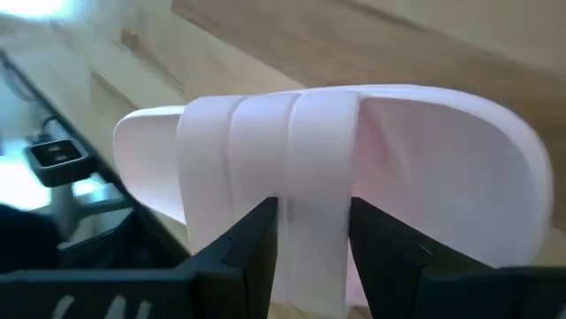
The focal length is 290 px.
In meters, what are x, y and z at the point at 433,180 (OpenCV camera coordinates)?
(0.059, 0.008, 0.115)

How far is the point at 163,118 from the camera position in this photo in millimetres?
177

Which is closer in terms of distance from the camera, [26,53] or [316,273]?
[316,273]

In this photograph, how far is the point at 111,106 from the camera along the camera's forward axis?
28.6 centimetres

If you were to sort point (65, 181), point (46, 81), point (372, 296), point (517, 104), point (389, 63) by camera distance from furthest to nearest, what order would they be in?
1. point (46, 81)
2. point (65, 181)
3. point (389, 63)
4. point (517, 104)
5. point (372, 296)

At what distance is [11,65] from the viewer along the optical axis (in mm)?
446

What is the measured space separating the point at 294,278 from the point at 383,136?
0.070 metres

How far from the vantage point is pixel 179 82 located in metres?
0.214

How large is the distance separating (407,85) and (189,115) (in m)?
0.095

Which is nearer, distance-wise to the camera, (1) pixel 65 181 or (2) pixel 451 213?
(2) pixel 451 213

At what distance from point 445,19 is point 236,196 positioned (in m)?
0.109

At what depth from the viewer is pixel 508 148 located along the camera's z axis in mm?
99

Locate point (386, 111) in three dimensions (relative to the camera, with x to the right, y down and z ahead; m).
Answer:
(0.039, -0.019, 0.114)

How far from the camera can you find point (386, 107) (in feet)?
0.372

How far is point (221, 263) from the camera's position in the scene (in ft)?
0.199

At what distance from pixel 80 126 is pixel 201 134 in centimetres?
31.3

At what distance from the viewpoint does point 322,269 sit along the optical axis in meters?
0.113
